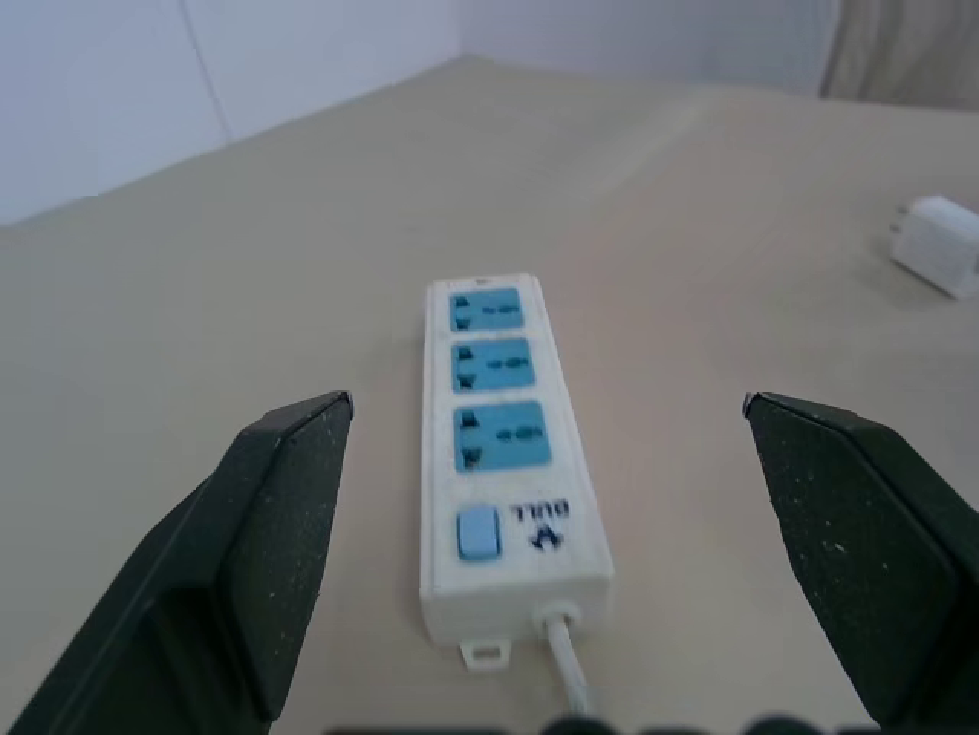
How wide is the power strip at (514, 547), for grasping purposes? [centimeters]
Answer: 5.6 centimeters
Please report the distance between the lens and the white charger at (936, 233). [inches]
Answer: 13.1 inches
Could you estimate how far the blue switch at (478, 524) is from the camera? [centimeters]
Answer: 18.7 centimeters
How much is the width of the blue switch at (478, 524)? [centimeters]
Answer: 1.2 centimeters
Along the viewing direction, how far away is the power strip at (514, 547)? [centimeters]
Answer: 18.1 centimeters
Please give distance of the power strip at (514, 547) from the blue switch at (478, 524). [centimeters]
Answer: 1.4 centimeters
